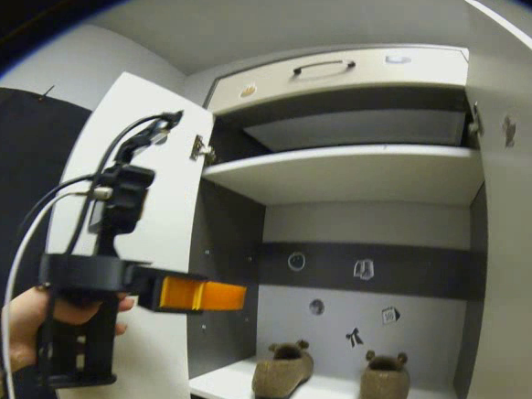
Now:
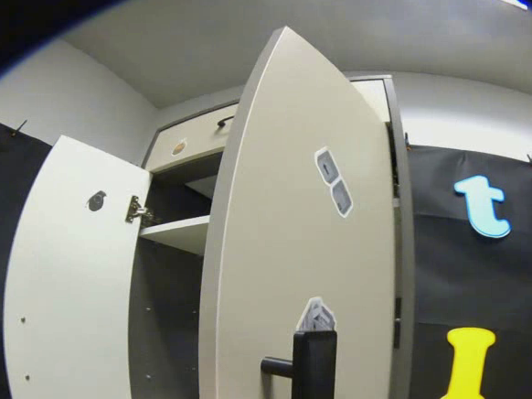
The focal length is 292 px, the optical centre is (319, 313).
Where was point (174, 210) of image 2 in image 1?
[230, 153]
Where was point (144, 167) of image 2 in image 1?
[207, 108]
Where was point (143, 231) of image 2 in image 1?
[207, 169]
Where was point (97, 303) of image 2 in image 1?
[155, 244]
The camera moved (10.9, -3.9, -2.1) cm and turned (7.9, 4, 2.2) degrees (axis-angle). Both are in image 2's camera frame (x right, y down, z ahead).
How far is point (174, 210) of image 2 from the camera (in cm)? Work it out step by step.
In image 1: (230, 153)
Lens distortion: too large to triangulate
Estimated depth ≈ 60.4 cm
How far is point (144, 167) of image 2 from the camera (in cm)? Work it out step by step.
In image 1: (207, 108)
Lens distortion: too large to triangulate
Estimated depth ≈ 50.6 cm
